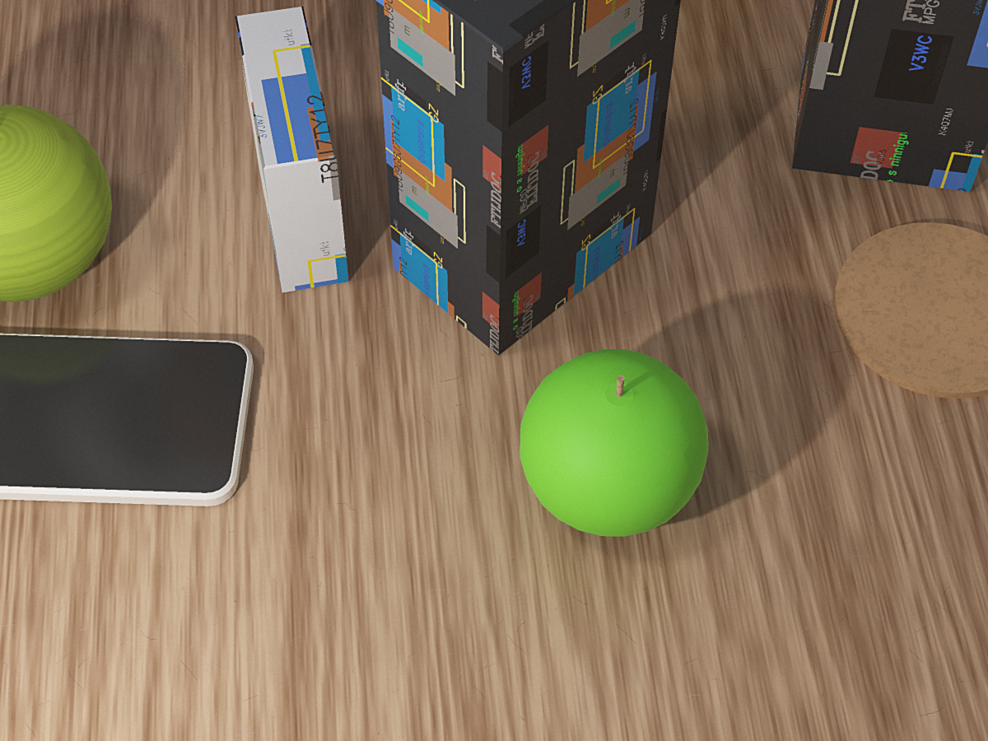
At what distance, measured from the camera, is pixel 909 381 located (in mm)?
716

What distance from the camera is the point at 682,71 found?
0.820 meters

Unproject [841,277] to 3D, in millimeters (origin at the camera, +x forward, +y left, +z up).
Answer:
(746, -146, 39)

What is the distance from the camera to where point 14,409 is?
0.700m

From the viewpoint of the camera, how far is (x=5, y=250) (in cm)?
69.0

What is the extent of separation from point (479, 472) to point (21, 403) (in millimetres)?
184

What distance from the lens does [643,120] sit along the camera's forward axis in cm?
69.0

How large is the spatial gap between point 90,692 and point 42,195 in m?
0.193

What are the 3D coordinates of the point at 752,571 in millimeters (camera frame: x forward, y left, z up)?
(671, -98, -76)

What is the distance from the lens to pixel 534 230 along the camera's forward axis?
680 millimetres

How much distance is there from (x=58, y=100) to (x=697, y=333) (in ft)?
1.021

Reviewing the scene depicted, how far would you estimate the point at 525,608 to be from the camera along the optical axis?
0.661 metres

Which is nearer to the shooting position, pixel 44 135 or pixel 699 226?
pixel 44 135

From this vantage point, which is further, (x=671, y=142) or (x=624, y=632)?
(x=671, y=142)

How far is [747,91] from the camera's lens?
813 mm

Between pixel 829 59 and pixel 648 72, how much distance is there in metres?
0.101

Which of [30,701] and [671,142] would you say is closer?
[30,701]
